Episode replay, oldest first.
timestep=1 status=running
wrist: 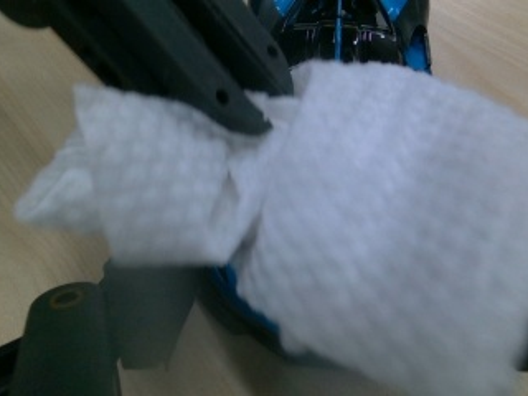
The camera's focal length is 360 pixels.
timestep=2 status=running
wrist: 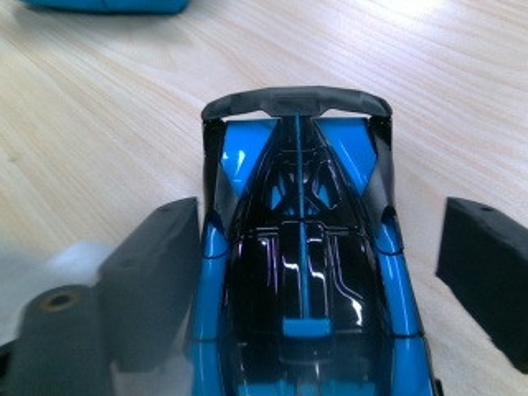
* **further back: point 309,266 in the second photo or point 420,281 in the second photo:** point 420,281 in the second photo
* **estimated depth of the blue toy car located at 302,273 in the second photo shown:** 0.092 metres
